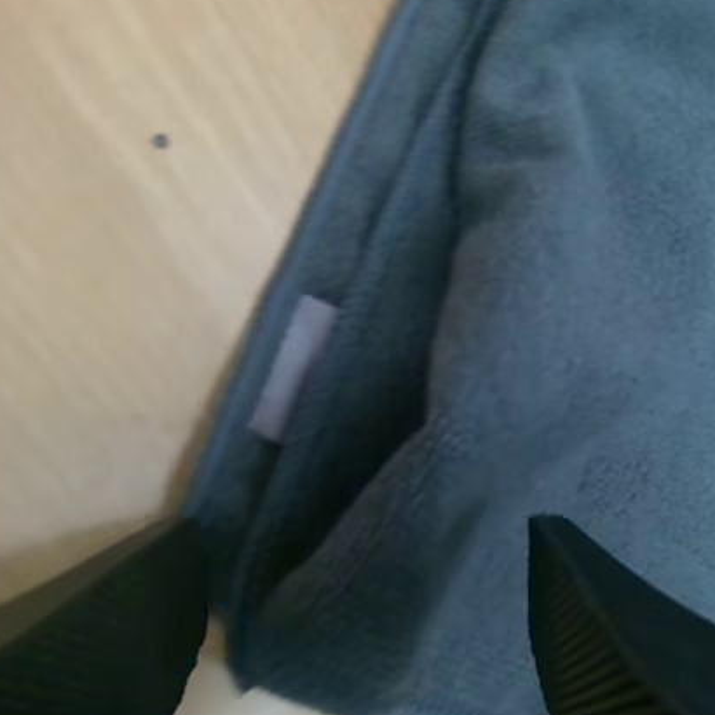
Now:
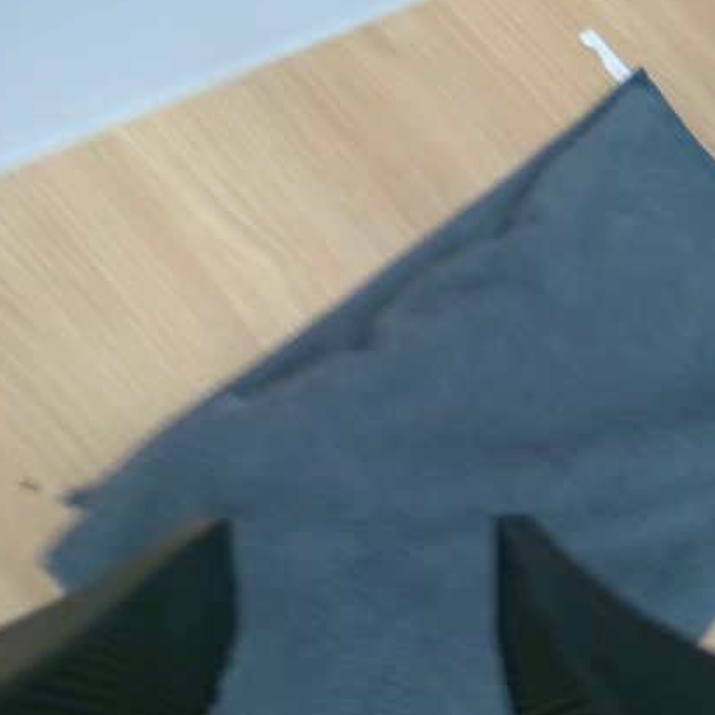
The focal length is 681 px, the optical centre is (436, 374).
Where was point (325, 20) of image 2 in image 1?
out of view
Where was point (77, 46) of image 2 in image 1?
out of view
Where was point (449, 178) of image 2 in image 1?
out of view
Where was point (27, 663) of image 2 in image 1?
on the gripper
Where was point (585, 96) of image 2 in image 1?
out of view
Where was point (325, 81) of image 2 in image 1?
out of view
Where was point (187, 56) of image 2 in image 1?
out of view
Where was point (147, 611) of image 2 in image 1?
on the gripper
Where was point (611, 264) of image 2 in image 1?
out of view
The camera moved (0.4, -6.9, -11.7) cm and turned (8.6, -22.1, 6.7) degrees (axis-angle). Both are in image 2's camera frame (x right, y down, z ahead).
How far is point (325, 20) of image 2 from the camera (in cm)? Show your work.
Match in image 1: out of view, so can't triangulate
Depth ≈ 32.6 cm
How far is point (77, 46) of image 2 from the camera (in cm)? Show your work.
Match in image 1: out of view, so can't triangulate
Depth ≈ 28.7 cm
